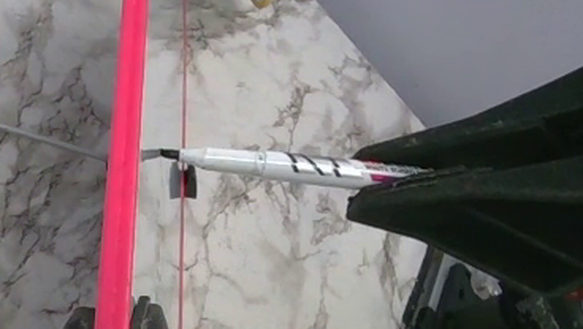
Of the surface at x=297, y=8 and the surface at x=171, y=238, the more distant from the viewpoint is the surface at x=297, y=8.
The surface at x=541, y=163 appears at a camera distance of 232 mm.
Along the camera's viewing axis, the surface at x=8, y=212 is 404 mm out.
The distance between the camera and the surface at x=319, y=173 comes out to 246 mm.
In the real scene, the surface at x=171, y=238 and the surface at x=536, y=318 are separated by 319 mm, point to point.
